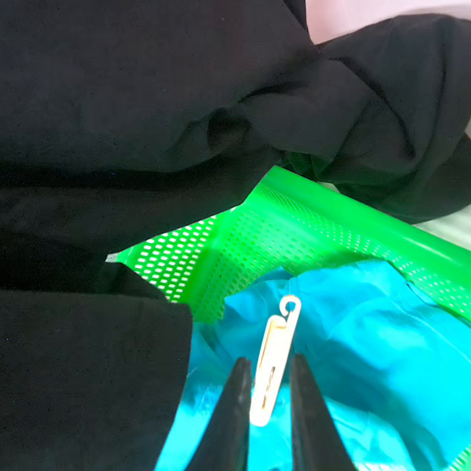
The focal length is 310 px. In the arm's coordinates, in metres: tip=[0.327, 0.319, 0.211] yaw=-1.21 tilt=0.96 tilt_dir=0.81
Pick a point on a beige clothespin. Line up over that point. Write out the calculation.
Beige clothespin: at (272, 364)
Spot straight below the gripper: (390, 345)
Offset right in the image ≈ 0.000 m
Offset up in the image ≈ 0.002 m
Image right, in the arm's axes = (cos(yaw), sin(yaw)) = (cos(-1.21), sin(-1.21)) = (0.353, -0.936)
Image up, in the arm's axes = (-sin(yaw), cos(yaw)) = (0.936, 0.353)
Move = offset right × image right + offset up × image up = 0.000 × (0.353, -0.936) + 0.002 × (0.936, 0.353) = (0.002, 0.001) m
Goal = tip + move = (0.327, 0.319) + (0.002, 0.001) = (0.329, 0.320) m
Distance to move = √(0.002² + 0.001²) = 0.002 m
Already lined up (within 0.02 m)? 0.002 < 0.02, so yes
